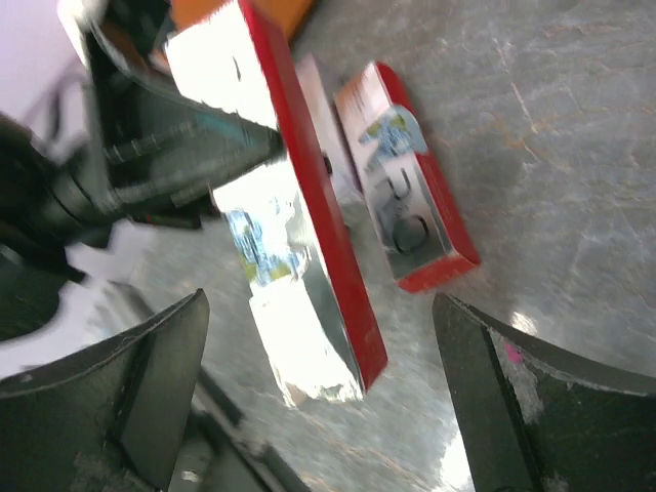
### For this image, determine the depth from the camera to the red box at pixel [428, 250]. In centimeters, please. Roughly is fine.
It's 25 cm away.

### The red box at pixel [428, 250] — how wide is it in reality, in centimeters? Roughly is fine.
6 cm wide.

